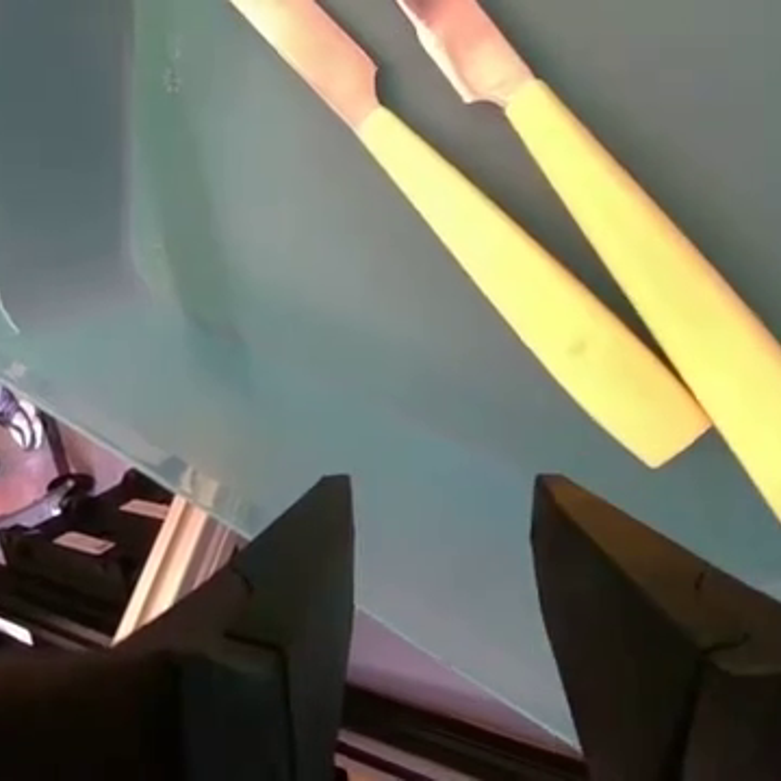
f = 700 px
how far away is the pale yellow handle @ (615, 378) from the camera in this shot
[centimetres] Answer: 16.3 centimetres
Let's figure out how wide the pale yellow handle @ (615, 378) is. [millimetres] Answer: 19 millimetres
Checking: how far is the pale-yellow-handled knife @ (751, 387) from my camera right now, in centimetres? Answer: 14.5 centimetres
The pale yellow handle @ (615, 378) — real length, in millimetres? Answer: 114 millimetres
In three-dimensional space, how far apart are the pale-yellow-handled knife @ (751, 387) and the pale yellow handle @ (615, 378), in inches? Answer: 1.1 inches
